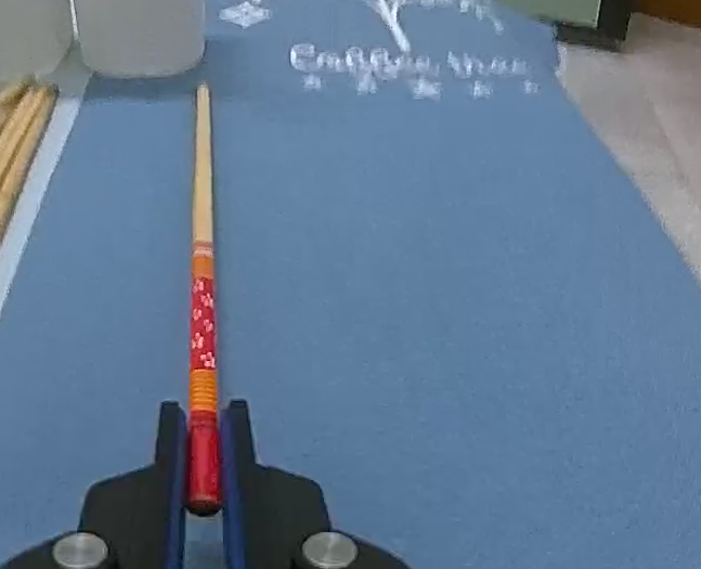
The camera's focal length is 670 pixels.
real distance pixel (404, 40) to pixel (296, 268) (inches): 8.3
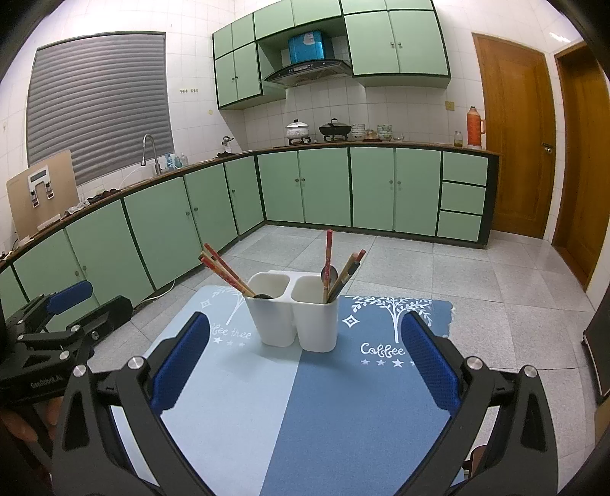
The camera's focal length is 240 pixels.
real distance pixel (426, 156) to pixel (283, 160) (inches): 48.6
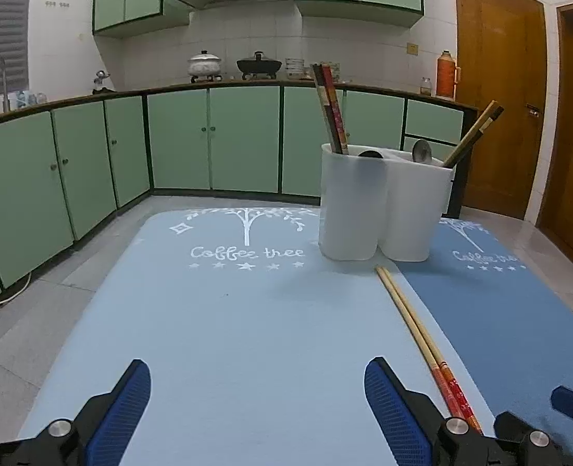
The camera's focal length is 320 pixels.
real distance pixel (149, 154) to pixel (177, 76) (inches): 31.1
